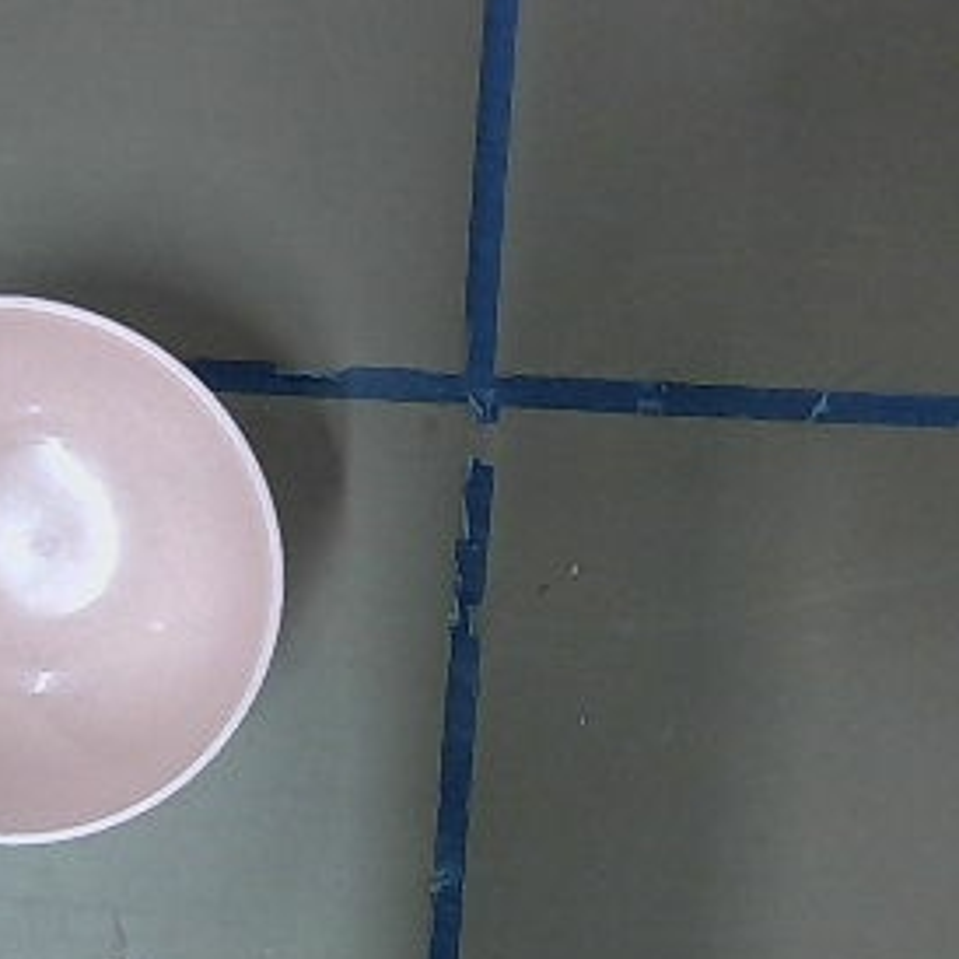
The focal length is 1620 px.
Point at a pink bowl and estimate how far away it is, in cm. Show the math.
Pixel: (5, 547)
Edge pixels: (3, 299), (3, 841)
Span in pixels = 841 - 299 = 542 px
True span ≈ 15.0 cm
Distance from the camera = focal length * true span / span in pixels = 1620 * 15.0 / 542 = 44.8 cm
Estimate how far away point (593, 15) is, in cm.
48.2
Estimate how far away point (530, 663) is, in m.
0.512
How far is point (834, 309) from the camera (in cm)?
49.6
